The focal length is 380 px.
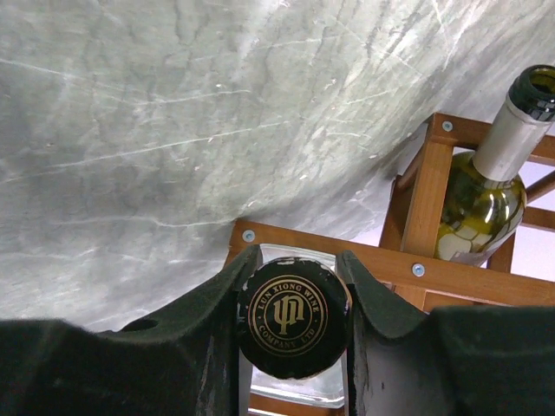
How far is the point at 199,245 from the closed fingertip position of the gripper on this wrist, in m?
0.11

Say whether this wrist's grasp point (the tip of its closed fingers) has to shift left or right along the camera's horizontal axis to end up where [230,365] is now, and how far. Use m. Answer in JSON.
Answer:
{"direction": "left", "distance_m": 0.022}

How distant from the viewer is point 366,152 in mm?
254

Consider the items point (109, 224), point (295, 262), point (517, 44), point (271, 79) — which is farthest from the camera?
point (517, 44)

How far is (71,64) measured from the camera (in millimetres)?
91

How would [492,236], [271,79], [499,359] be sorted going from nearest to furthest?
1. [499,359]
2. [271,79]
3. [492,236]

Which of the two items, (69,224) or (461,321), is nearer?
(461,321)

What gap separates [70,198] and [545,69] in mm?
223

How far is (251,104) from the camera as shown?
13.9 cm

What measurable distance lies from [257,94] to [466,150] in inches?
7.34

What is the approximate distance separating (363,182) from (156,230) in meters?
0.19

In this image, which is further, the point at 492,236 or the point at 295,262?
the point at 492,236

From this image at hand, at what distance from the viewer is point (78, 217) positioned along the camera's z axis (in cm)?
14.8

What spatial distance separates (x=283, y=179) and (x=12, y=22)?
15.4 cm

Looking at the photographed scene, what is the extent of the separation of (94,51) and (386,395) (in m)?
0.10

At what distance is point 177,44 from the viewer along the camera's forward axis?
0.10 metres

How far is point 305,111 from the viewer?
16.3 centimetres

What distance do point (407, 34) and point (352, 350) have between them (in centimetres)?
12.5

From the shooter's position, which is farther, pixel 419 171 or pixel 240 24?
pixel 419 171

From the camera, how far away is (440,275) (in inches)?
8.53

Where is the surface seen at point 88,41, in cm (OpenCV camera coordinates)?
(-4.2, -3.7, 8.8)

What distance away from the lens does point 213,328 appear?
0.275 ft

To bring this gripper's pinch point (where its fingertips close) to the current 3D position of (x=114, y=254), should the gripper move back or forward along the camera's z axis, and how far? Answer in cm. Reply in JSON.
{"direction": "forward", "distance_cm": 4.3}

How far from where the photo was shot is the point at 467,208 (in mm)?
251

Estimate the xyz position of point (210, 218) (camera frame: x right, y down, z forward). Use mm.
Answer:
(-37, 6, 215)

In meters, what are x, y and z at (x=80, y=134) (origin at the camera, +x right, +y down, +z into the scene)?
(-0.055, -0.021, 0.111)

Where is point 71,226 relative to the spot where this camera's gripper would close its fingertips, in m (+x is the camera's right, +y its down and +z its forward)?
(-0.087, -0.011, 0.002)
